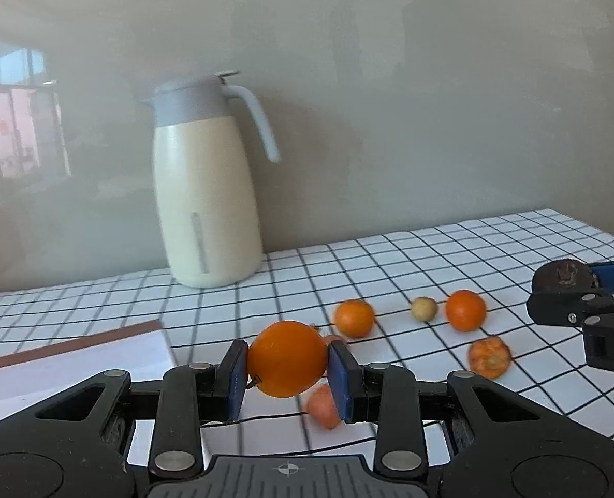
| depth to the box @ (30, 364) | 0.283 m |
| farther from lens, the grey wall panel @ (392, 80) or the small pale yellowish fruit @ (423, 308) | the grey wall panel |
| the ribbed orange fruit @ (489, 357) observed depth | 0.273 m |
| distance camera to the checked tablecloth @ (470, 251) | 0.533 m |
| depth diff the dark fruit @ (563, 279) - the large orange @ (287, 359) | 0.044 m |
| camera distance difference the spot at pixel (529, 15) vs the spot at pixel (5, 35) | 0.130 m |
